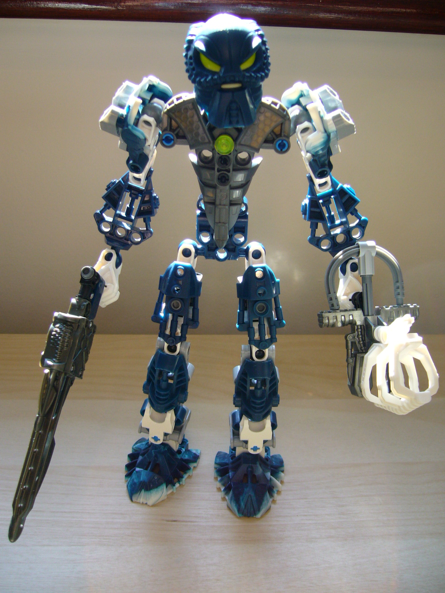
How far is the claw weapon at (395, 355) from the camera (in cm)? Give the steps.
Edges: (405, 314), (405, 414)
Actual span ≈ 4.7 cm
Span in the image = 414 − 314 = 100 px
Focal length ≈ 600 px
Distance from the camera = focal length × actual span / span in the image = 600 × 4.7 / 100 = 28.2 cm
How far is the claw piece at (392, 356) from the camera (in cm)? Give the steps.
Edges: (405, 314), (404, 414)
Actual span ≈ 4.7 cm
Span in the image = √((405 − 404)² + (414 − 314)²) = 100 px
Distance from the camera = focal length × actual span / span in the image = 600 × 4.7 / 100 = 28.2 cm
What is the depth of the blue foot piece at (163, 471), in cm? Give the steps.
Edges: (125, 464), (197, 464)
Actual span ≈ 3.8 cm
Span in the image = 197 − 125 = 72 px
Distance from the camera = focal length × actual span / span in the image = 600 × 3.8 / 72 = 31.7 cm
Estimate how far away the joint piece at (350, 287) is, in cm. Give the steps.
Edges: (350, 258), (350, 309)
Actual span ≈ 2.6 cm
Span in the image = 309 − 258 = 51 px
Distance from the camera = focal length × actual span / span in the image = 600 × 2.6 / 51 = 30.6 cm
